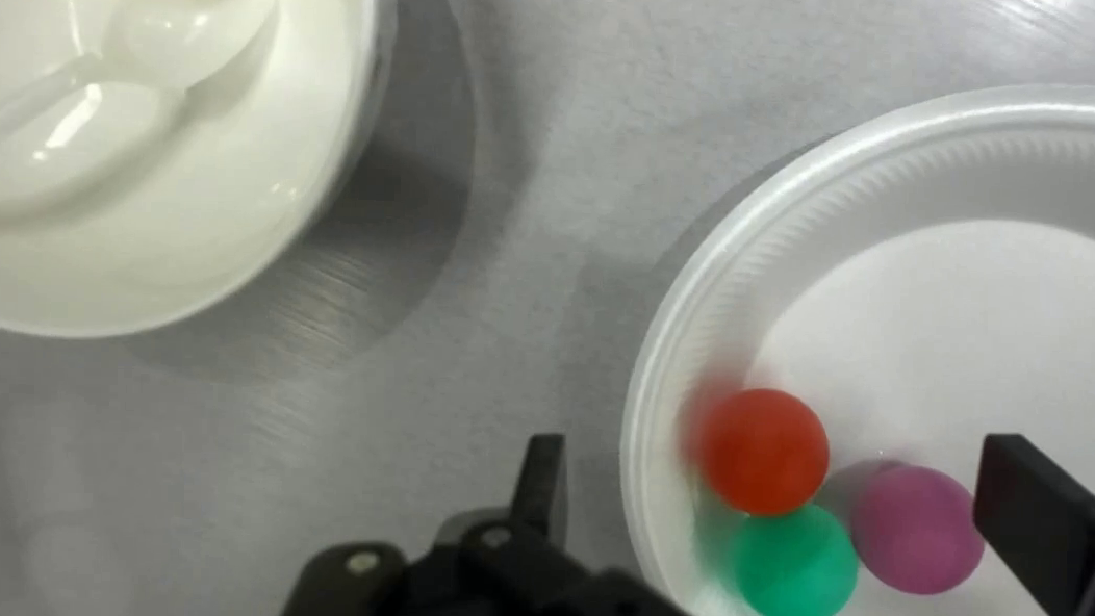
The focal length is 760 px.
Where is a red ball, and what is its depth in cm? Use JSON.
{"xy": [766, 453], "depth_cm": 22.5}
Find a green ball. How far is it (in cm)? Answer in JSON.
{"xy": [795, 565], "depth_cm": 22.8}
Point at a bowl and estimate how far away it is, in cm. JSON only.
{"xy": [211, 234], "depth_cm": 23.2}
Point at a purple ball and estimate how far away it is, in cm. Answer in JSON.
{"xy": [919, 529], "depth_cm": 22.6}
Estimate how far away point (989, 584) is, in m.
0.26
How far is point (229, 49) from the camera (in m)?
0.23
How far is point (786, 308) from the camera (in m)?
0.24
